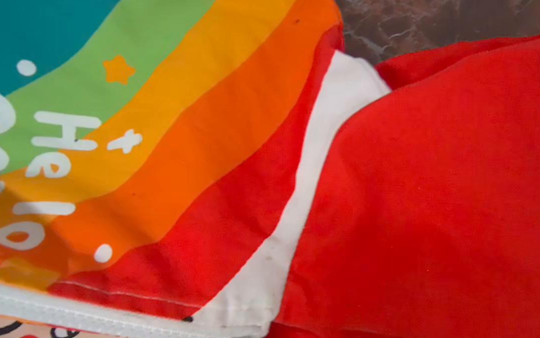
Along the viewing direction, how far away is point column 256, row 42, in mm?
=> Roughly 233 mm from the viewpoint.
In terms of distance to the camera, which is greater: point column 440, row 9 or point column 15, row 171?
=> Probably point column 440, row 9.
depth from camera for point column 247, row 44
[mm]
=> 232 mm or so.
